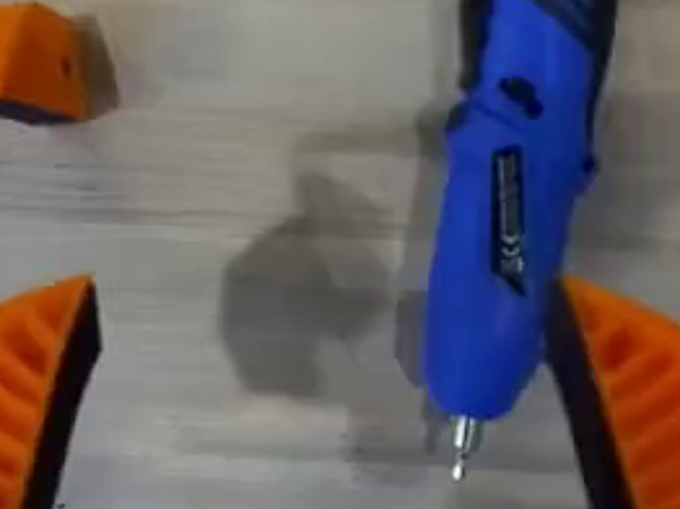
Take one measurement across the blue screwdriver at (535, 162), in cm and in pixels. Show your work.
Real size ≈ 5.2 cm
Edges: (447, 152), (593, 170)
Apparent size = √((593 - 447)² + (170 - 152)²) = 147 px
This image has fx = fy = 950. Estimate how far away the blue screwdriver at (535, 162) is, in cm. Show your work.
Depth = focal length × real size / apparent size = 950 × 5.2 / 147 = 33.6 cm
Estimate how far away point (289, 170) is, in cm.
37.0
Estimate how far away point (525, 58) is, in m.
0.32
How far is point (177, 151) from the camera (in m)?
0.37
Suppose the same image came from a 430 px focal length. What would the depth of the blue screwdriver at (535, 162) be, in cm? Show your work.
Depth = focal length × real size / apparent size = 430 × 5.2 / 147 = 15.2 cm
